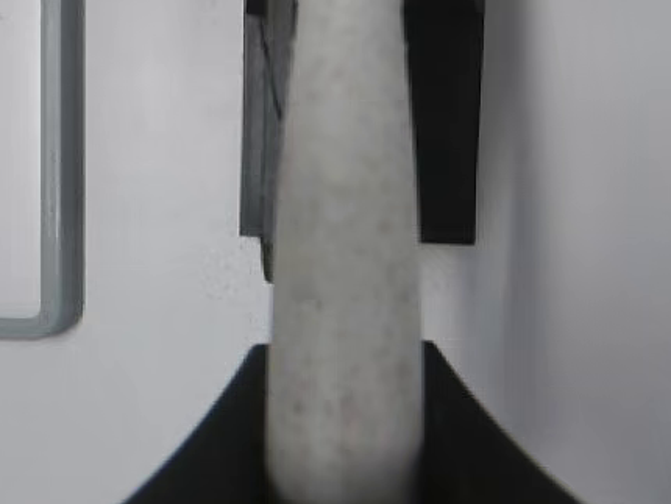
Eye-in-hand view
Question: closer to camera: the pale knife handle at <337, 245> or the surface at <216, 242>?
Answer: The pale knife handle at <337, 245>

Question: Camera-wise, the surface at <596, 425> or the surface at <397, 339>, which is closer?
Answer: The surface at <397, 339>

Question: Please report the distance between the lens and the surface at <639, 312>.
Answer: 25 centimetres

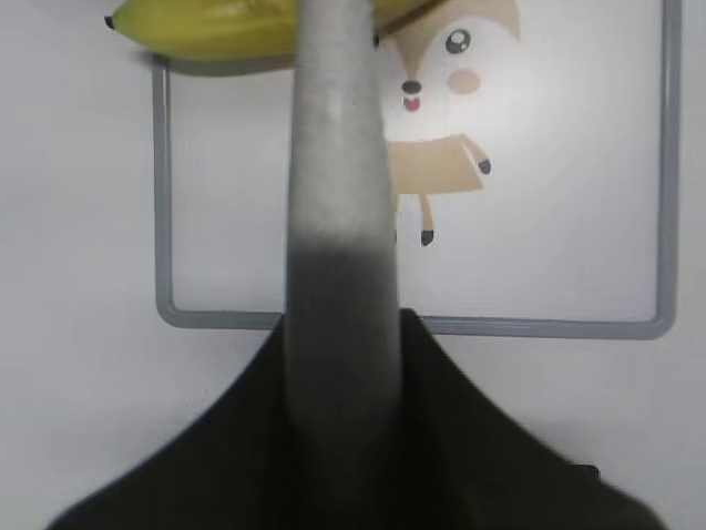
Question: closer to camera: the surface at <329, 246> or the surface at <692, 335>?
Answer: The surface at <329, 246>

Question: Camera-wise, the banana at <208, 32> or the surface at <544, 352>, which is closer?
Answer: The banana at <208, 32>

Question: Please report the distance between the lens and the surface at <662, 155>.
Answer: 22 centimetres

